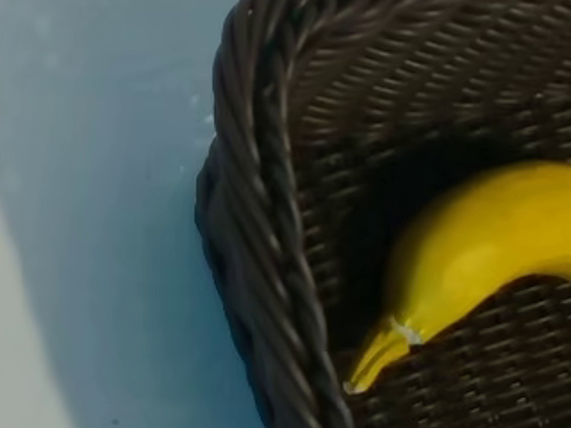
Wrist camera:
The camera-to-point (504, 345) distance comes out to 21.1 centimetres.
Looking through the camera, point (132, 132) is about 19.2 centimetres away.
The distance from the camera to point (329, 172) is 19.8 centimetres.
